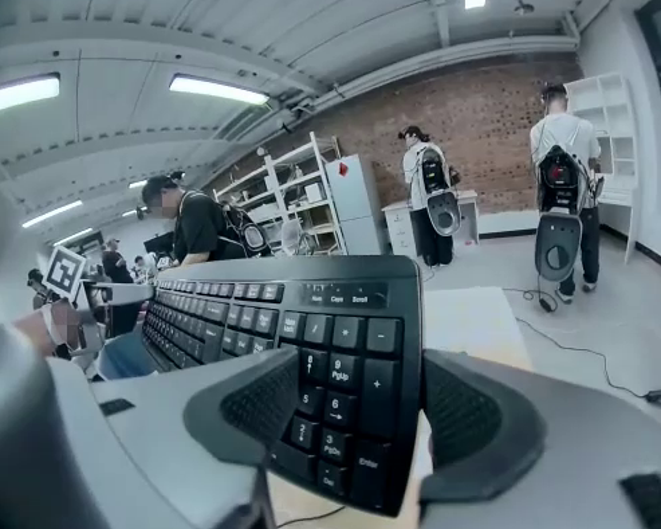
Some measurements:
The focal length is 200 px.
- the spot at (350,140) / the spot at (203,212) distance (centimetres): 276.6
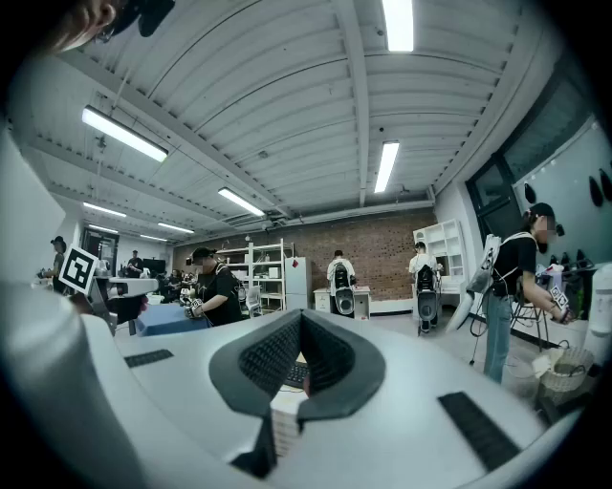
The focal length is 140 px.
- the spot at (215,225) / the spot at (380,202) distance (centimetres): 536.3
